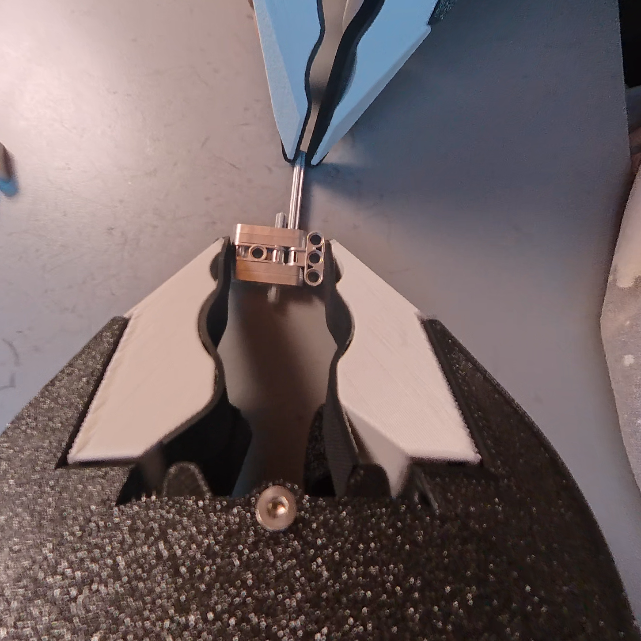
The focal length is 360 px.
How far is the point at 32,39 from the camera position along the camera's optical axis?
0.15 metres

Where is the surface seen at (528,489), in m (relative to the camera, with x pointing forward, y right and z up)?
(0.066, 0.033, -0.027)

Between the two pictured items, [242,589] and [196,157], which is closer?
[242,589]

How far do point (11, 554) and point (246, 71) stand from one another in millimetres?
192

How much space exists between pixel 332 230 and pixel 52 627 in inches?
5.56

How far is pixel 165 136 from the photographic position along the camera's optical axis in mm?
151

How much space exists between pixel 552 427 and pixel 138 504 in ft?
0.51

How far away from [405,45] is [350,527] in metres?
0.14

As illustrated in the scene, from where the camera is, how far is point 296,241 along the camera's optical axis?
145mm

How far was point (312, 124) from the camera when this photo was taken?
6.24 inches

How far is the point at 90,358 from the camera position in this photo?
0.08 metres

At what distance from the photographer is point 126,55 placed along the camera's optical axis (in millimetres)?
153

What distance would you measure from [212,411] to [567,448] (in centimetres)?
14.7

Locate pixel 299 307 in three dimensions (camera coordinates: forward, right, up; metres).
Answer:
(0.150, -0.010, 0.007)

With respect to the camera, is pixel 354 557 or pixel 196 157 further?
pixel 196 157

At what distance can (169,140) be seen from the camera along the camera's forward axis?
151 mm

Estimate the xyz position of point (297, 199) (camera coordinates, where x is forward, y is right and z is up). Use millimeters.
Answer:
(152, -11, 55)

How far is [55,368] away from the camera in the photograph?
0.438 feet

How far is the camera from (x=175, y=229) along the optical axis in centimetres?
14.6

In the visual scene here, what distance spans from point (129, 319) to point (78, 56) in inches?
6.26
